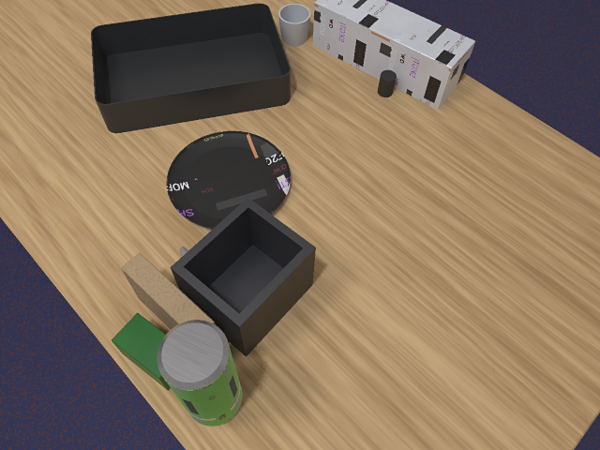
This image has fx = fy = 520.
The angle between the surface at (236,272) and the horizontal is 0 deg.
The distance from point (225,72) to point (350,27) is 18.1 cm.
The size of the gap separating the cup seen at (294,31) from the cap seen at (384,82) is 13.3 cm.
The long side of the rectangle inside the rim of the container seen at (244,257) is 8.7 cm.
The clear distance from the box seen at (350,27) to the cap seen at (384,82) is 0.4 cm.
